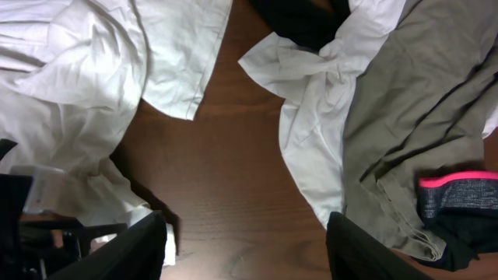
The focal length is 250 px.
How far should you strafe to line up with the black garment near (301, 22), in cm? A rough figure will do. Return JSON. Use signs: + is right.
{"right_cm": 8}
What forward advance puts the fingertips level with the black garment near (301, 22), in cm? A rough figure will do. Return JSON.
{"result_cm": 33}
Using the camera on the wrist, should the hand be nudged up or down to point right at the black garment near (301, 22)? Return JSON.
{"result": "up"}
